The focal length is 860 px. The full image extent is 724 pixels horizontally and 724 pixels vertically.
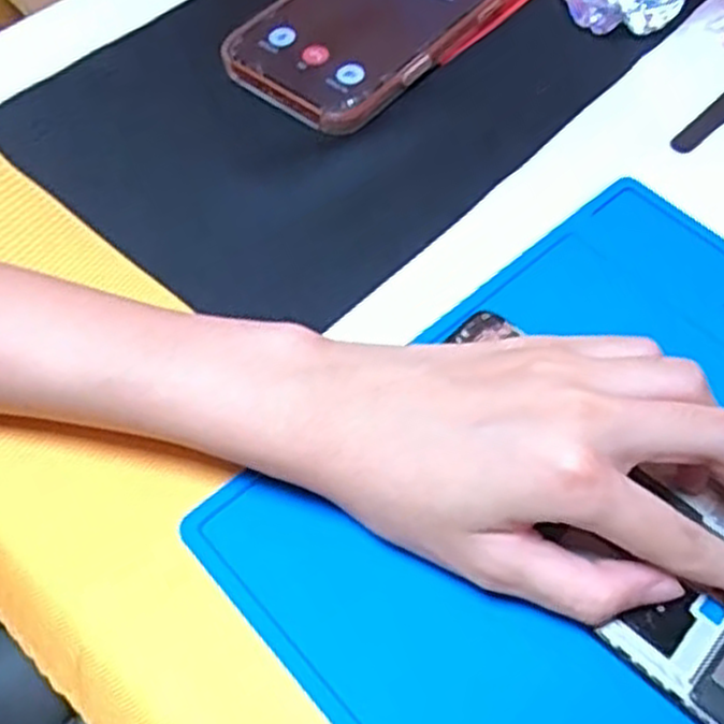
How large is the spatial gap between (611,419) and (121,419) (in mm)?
146

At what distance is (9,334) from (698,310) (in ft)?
0.794

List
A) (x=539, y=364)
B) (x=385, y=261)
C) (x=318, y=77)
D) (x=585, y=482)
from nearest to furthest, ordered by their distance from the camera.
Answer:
(x=585, y=482), (x=539, y=364), (x=385, y=261), (x=318, y=77)

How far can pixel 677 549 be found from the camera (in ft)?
0.774

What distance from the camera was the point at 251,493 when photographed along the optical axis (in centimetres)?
28.3

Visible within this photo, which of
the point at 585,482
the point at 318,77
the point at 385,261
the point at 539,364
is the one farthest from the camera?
the point at 318,77

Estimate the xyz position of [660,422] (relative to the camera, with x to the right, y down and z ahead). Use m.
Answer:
(0.084, 0.017, 0.237)

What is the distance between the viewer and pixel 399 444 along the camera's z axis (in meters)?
0.248

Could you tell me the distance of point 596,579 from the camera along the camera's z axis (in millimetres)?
244

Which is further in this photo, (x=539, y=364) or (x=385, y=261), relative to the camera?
(x=385, y=261)

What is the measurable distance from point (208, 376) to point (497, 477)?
0.091 metres

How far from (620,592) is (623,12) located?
11.25 inches

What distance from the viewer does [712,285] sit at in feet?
1.066

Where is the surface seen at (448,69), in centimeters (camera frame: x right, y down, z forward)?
(4.1, -13.8, 39.9)

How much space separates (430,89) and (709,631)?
256mm

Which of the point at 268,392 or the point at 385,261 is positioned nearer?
the point at 268,392

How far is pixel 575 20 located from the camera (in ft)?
1.352

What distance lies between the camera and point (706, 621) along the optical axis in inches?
10.07

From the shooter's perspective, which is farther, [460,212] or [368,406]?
[460,212]

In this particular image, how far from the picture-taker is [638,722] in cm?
24.3

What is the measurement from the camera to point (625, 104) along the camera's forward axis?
38.8cm

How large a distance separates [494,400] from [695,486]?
8.1 cm

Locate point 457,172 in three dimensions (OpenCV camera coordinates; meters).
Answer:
(0.040, -0.079, 0.353)
